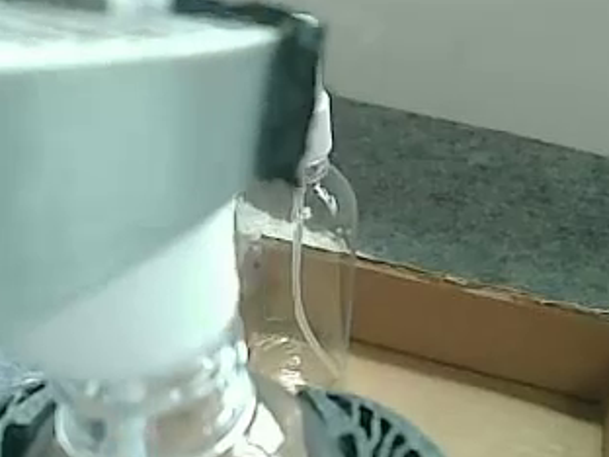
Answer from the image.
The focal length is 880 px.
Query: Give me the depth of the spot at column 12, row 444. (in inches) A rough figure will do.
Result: About 4 inches
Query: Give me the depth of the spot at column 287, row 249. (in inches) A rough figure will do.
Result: About 11 inches
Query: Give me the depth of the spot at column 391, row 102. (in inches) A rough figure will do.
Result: About 20 inches
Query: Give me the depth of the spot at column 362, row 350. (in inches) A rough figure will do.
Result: About 14 inches
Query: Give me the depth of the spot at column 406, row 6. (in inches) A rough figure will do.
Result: About 18 inches
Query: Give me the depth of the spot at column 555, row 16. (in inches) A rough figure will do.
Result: About 17 inches
